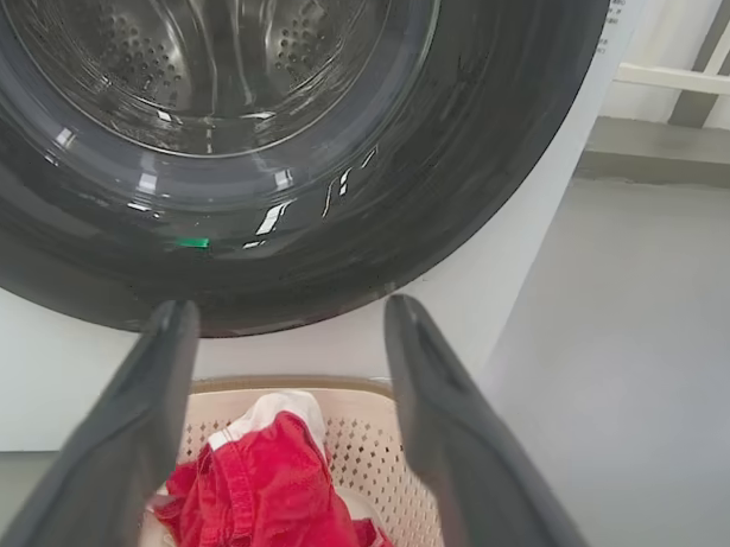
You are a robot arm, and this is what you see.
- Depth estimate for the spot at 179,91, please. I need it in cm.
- Close to 41.9 centimetres.
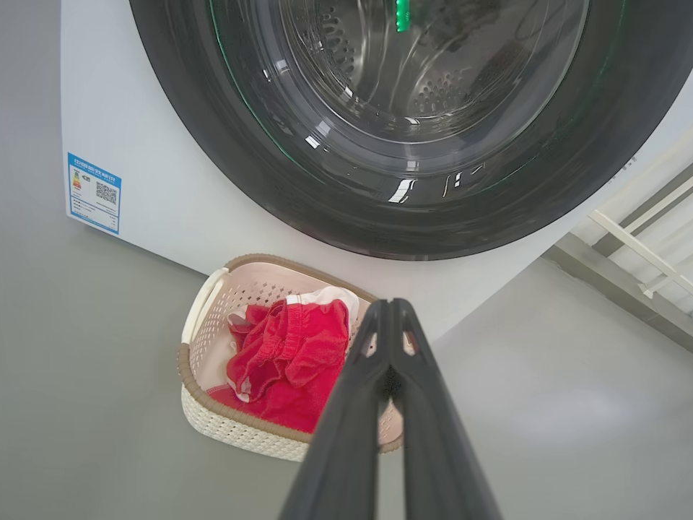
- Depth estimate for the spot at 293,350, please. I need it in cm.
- Close to 42.3 centimetres.
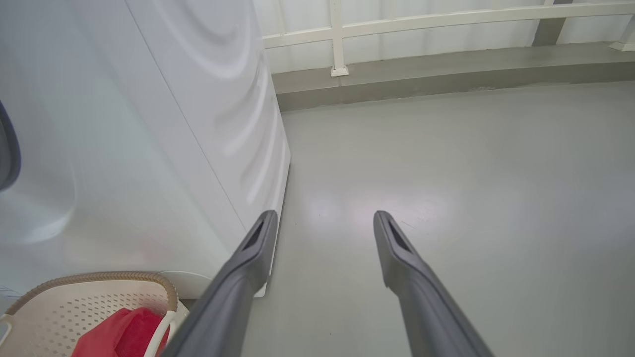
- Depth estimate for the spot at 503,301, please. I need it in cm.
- Close to 40.5 centimetres.
